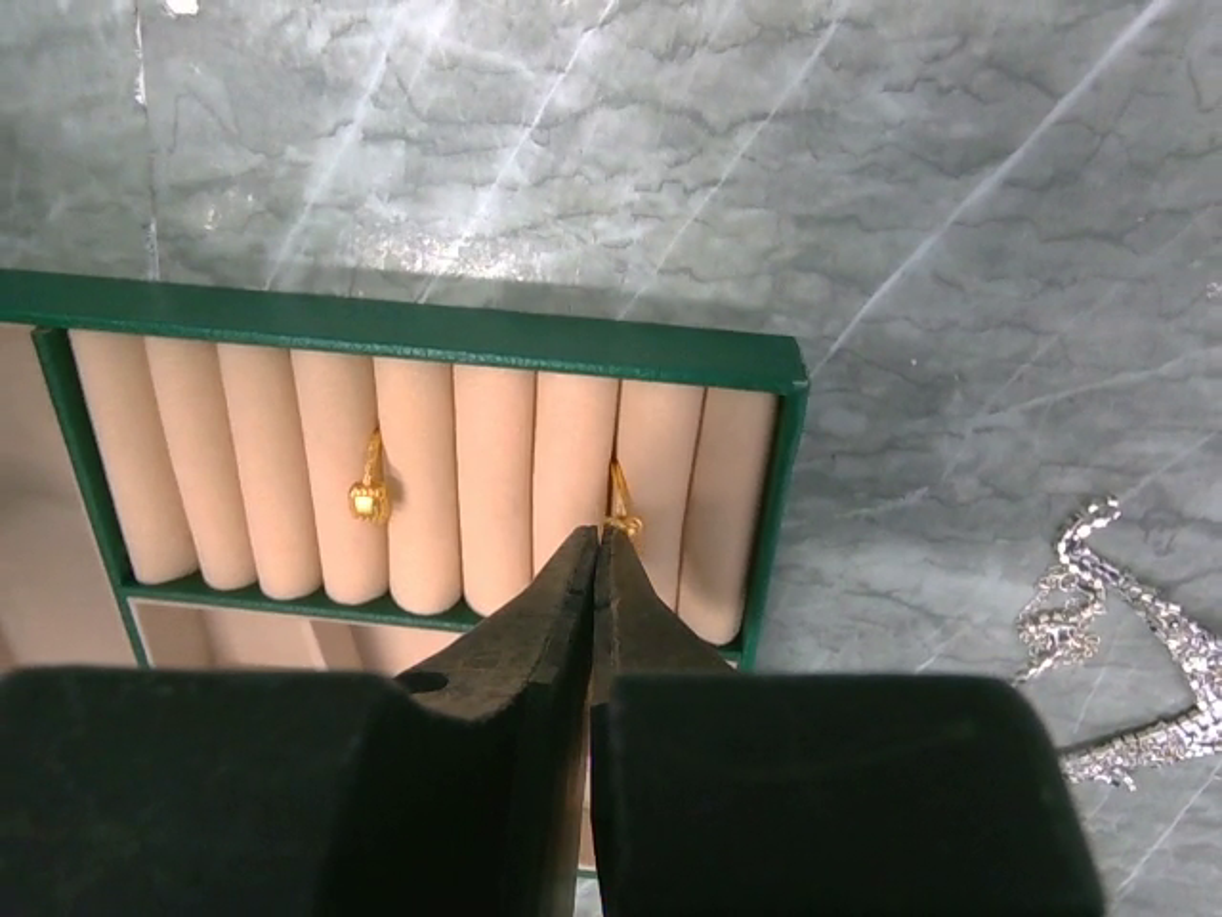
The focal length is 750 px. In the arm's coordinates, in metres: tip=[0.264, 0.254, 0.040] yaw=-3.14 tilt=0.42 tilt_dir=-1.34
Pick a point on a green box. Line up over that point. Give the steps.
Green box: pixel (58, 304)
Going straight down, the gripper lands at: (606, 516)
Offset right in the image ≈ -0.108 m
Offset up in the image ≈ 0.044 m
Image right, in the arm's axes = (cos(yaw), sin(yaw)) = (cos(-3.14), sin(-3.14)) = (-1.000, -0.002)
Image up, in the arm's axes = (-sin(yaw), cos(yaw)) = (0.002, -1.000)
Move = offset right · image right + offset up · image up = -0.108 · (-1.000, -0.002) + 0.044 · (0.002, -1.000) = (0.108, -0.044) m
Target = tip + move = (0.264, 0.254) + (0.108, -0.044) = (0.372, 0.210) m
Distance to move = √(0.108² + (-0.044)²) = 0.117 m
Lined up to begin with (within 0.02 m)? 0.117 ≥ 0.02, so no
